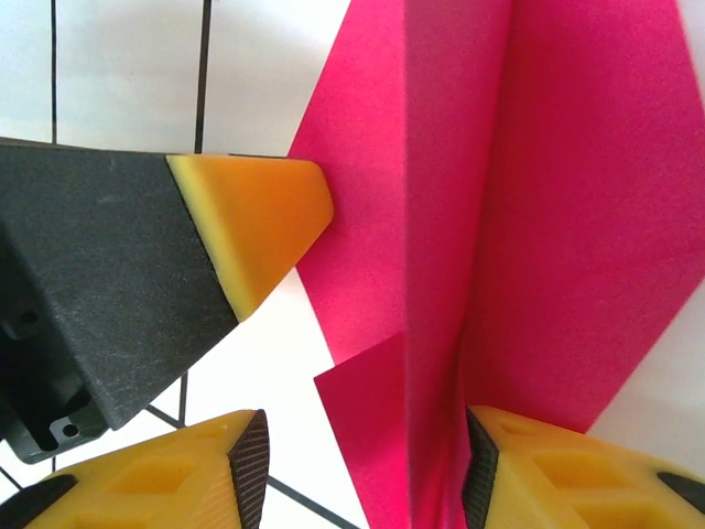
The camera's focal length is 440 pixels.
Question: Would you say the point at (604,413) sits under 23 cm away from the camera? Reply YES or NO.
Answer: YES

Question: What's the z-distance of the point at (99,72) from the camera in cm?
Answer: 17.6 cm

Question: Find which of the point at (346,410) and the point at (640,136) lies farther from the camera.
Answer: the point at (346,410)

